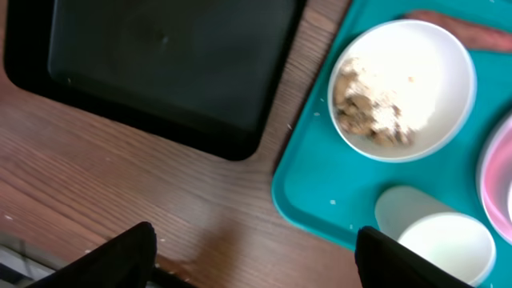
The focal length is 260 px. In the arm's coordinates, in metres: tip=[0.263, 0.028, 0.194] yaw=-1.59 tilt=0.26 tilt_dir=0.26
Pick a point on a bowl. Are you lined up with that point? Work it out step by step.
Bowl: at (404, 41)
Where the gripper would land: (269, 138)
Error right in the image ≈ 0.118 m
Error up in the image ≈ 0.097 m
Image right, in the arm's axes = (cos(yaw), sin(yaw)) = (cos(-1.59), sin(-1.59)) = (-0.019, -1.000)
Image up, in the arm's axes = (-sin(yaw), cos(yaw)) = (1.000, -0.019)
Move = error right · image right + error up · image up = 0.118 · (-0.019, -1.000) + 0.097 · (1.000, -0.019) = (0.095, -0.120) m
New position = tip + move = (0.263, 0.028) + (0.095, -0.120) = (0.358, -0.092) m
Length of the move = √(0.095² + (-0.120)²) = 0.153 m
Lined up (within 0.02 m)? 0.153 ≥ 0.02, so no
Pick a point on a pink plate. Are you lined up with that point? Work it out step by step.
Pink plate: at (493, 174)
Where the gripper would land: (269, 138)
Error right in the image ≈ 0.226 m
Error up in the image ≈ -0.027 m
Image right, in the arm's axes = (cos(yaw), sin(yaw)) = (cos(-1.59), sin(-1.59)) = (-0.019, -1.000)
Image up, in the arm's axes = (-sin(yaw), cos(yaw)) = (1.000, -0.019)
Move = error right · image right + error up · image up = 0.226 · (-0.019, -1.000) + (-0.027) · (1.000, -0.019) = (-0.031, -0.225) m
New position = tip + move = (0.263, 0.028) + (-0.031, -0.225) = (0.232, -0.197) m
Length of the move = √((-0.031)² + (-0.225)²) = 0.227 m
Lined up (within 0.02 m)? 0.227 ≥ 0.02, so no
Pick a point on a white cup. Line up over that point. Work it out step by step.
White cup: at (438, 232)
Where the gripper would land: (269, 138)
Error right in the image ≈ 0.142 m
Error up in the image ≈ -0.059 m
Image right, in the arm's axes = (cos(yaw), sin(yaw)) = (cos(-1.59), sin(-1.59)) = (-0.019, -1.000)
Image up, in the arm's axes = (-sin(yaw), cos(yaw)) = (1.000, -0.019)
Move = error right · image right + error up · image up = 0.142 · (-0.019, -1.000) + (-0.059) · (1.000, -0.019) = (-0.062, -0.141) m
New position = tip + move = (0.263, 0.028) + (-0.062, -0.141) = (0.201, -0.113) m
Length of the move = √((-0.062)² + (-0.141)²) = 0.154 m
Lined up to begin with (within 0.02 m)? 0.154 ≥ 0.02, so no
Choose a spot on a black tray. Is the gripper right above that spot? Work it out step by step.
Black tray: at (168, 65)
Where the gripper would land: (269, 138)
Error right in the image ≈ -0.112 m
Error up in the image ≈ 0.078 m
Image right, in the arm's axes = (cos(yaw), sin(yaw)) = (cos(-1.59), sin(-1.59)) = (-0.019, -1.000)
Image up, in the arm's axes = (-sin(yaw), cos(yaw)) = (1.000, -0.019)
Move = error right · image right + error up · image up = -0.112 · (-0.019, -1.000) + 0.078 · (1.000, -0.019) = (0.080, 0.111) m
New position = tip + move = (0.263, 0.028) + (0.080, 0.111) = (0.343, 0.139) m
Length of the move = √(0.080² + 0.111²) = 0.137 m
Lined up (within 0.02 m)? 0.137 ≥ 0.02, so no
